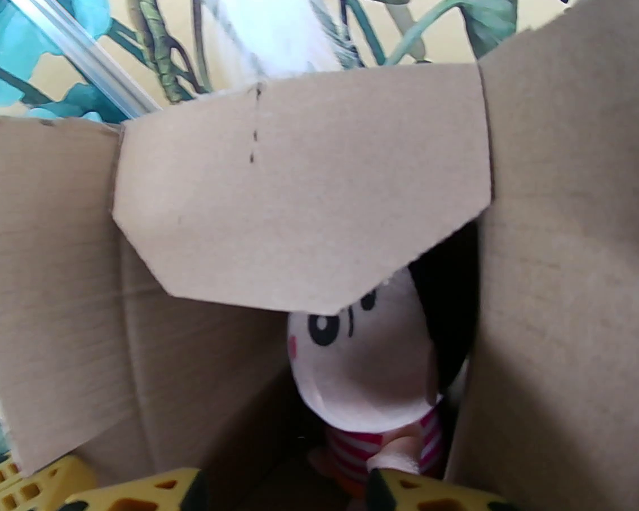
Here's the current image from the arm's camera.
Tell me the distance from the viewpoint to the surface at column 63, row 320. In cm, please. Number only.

10.9

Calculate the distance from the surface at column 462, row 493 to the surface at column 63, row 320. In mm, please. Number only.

133

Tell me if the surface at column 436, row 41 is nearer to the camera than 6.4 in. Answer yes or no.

No.

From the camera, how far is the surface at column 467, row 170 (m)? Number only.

0.083

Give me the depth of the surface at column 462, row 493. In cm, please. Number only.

6.6

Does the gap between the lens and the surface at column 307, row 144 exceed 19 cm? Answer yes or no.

No.

